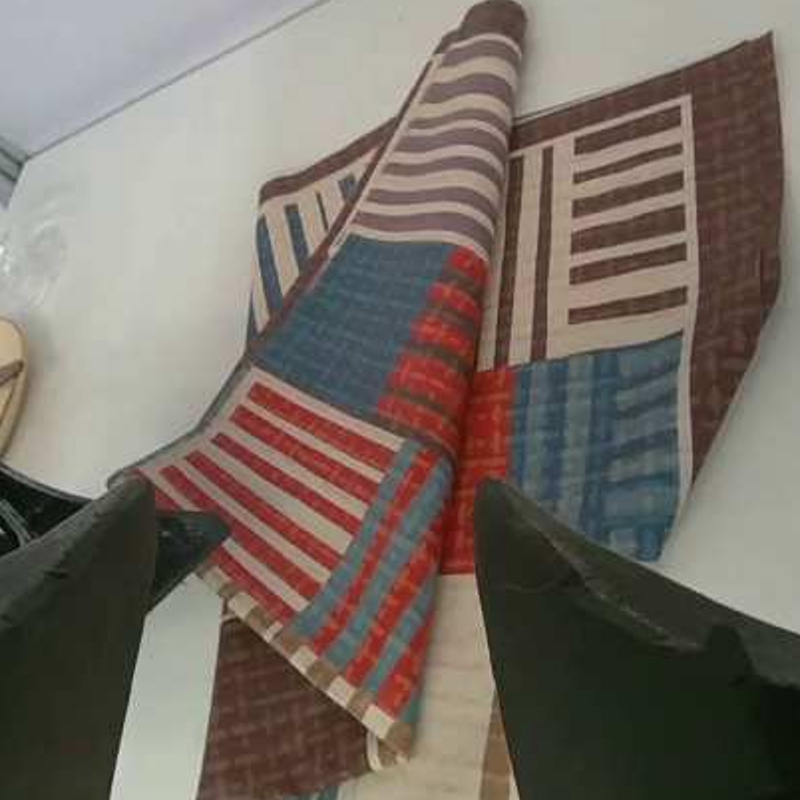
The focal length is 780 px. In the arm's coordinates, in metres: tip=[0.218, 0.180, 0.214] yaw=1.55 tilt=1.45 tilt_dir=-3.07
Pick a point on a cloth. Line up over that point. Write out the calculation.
Cloth: pixel (524, 303)
Going straight down, the gripper lands at: (622, 667)
Error right in the image ≈ -0.016 m
Error up in the image ≈ 0.183 m
Image right, in the arm's axes = (cos(yaw), sin(yaw)) = (cos(1.55), sin(1.55)) = (0.021, 1.000)
Image up, in the arm's axes = (-sin(yaw), cos(yaw)) = (-1.000, 0.021)
Move = error right × image right + error up × image up = -0.016 × (0.021, 1.000) + 0.183 × (-1.000, 0.021) = (-0.183, -0.012) m
New position = tip + move = (0.218, 0.180) + (-0.183, -0.012) = (0.035, 0.168) m
Distance to move = √((-0.183)² + (-0.012)²) = 0.183 m
Lined up already (within 0.02 m)? 0.183 ≥ 0.02, so no
